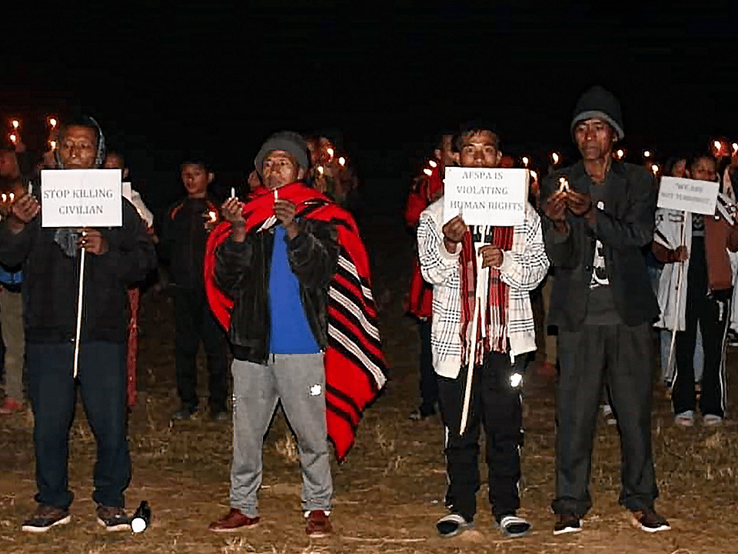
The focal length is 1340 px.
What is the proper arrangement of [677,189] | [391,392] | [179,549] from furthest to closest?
1. [391,392]
2. [677,189]
3. [179,549]

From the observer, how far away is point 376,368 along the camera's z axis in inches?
324

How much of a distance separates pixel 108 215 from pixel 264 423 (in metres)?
1.49

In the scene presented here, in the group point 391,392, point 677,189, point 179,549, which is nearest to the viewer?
point 179,549

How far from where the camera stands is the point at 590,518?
8.26 metres

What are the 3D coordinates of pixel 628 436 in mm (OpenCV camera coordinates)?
(1519, 934, 7864)

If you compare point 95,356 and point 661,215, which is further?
point 661,215

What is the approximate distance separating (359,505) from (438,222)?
2109 mm

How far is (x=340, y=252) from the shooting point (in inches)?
306

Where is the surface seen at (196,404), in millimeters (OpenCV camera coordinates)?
(-1524, 1123, 11835)

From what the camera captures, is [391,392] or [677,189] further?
[391,392]

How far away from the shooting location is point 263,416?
7.73m

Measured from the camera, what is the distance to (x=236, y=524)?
793 cm

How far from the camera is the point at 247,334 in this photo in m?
7.55

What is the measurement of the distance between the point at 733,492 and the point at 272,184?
12.5ft

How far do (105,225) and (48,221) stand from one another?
0.32m

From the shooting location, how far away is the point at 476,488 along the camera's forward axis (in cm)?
779

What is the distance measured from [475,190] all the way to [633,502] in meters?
2.16

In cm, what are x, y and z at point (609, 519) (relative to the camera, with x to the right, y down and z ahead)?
(147, 148, 821)

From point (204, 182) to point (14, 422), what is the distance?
2594mm

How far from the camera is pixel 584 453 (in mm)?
7886

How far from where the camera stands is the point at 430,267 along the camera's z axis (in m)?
7.59

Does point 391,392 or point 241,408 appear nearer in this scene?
point 241,408
